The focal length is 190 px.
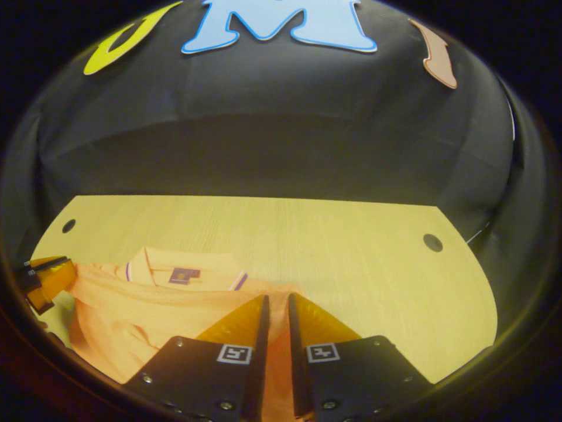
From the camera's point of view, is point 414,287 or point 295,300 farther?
point 414,287

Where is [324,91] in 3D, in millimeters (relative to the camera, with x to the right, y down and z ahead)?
(73, -227, 248)

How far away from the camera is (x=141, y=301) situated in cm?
14.6

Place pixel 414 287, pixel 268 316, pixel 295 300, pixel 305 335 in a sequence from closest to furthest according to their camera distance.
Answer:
pixel 305 335 → pixel 268 316 → pixel 295 300 → pixel 414 287

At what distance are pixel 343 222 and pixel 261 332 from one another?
267 mm

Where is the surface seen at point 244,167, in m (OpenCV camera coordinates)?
(-0.066, -0.089, 0.329)

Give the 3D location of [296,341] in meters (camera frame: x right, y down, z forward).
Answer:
(0.008, 0.076, 0.074)

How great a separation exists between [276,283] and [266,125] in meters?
0.272

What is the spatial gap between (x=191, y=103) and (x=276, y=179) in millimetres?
227

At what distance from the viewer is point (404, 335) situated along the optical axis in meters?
0.135

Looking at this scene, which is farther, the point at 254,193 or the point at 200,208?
the point at 254,193

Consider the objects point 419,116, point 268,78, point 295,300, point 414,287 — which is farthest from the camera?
point 419,116

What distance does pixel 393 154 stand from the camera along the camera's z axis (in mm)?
319

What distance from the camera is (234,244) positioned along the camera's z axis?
0.841 feet

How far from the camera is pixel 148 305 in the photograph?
14.5 centimetres

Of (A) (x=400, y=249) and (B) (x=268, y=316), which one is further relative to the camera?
(A) (x=400, y=249)

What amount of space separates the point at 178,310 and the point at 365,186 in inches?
15.82

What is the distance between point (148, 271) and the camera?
0.192 metres

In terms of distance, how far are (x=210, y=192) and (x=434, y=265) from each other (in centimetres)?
44.8

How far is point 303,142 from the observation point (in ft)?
1.002

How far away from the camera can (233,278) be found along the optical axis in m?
0.211

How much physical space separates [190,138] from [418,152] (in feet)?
1.530

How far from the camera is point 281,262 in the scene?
0.773 ft
